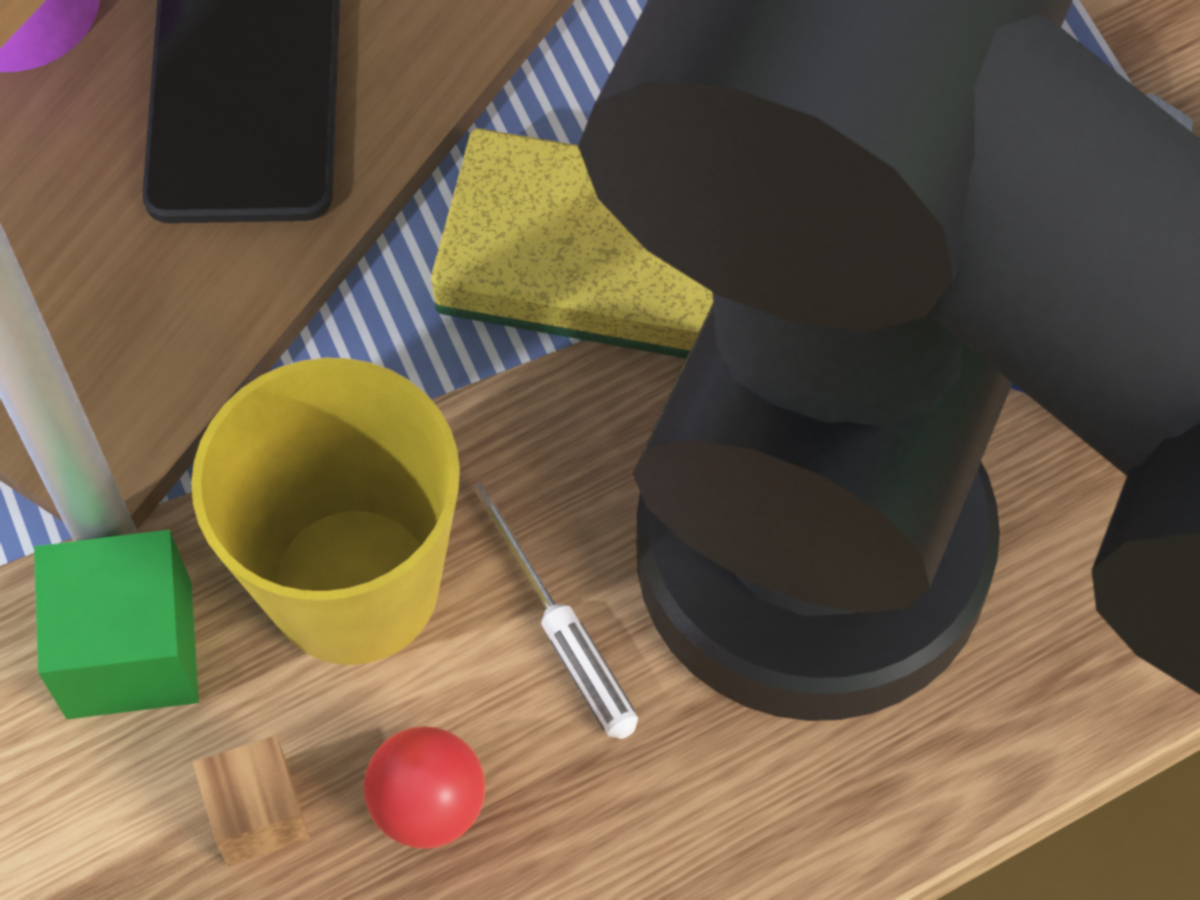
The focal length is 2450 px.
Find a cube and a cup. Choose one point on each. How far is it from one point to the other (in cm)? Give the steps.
Cube: at (251, 800), depth ≈ 79.7 cm
Cup: at (332, 503), depth ≈ 86.2 cm
Gap across the image ≈ 9.7 cm
Depth gap = 86.2 - 79.7 = 6.5 cm
Distance = sqrt(gap across the image^2 + depth gap^2) = sqrt(9.7^2 + 6.5^2) = 11.7 cm
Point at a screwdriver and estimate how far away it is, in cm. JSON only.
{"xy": [572, 643], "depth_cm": 83.7}
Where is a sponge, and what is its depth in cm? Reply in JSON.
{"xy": [555, 254], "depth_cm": 88.9}
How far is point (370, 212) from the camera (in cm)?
91.2
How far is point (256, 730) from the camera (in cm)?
83.8
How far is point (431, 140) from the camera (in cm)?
92.5
